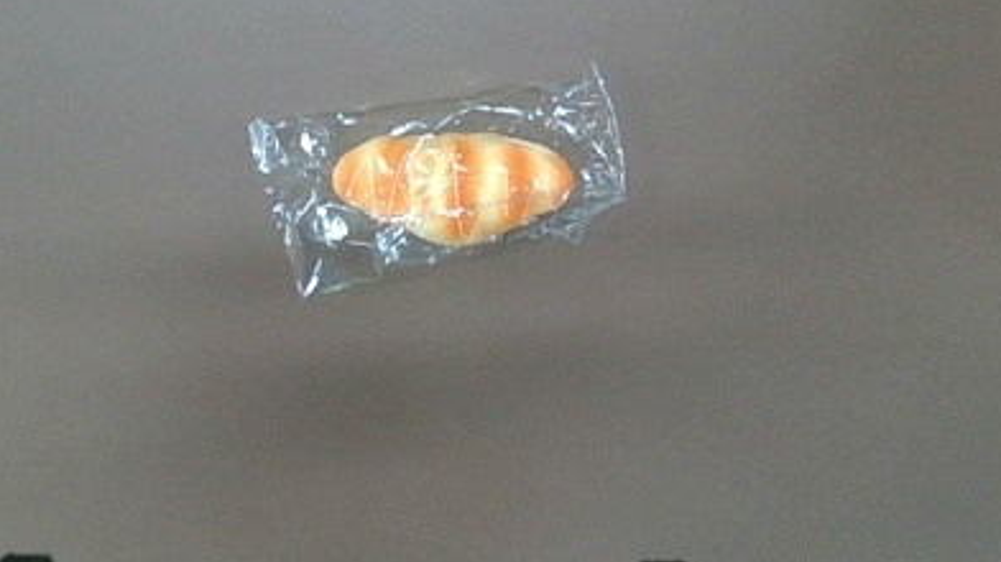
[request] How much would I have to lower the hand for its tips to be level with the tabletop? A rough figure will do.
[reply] 409 millimeters
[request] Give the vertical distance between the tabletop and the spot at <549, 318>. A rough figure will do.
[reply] 0 millimeters
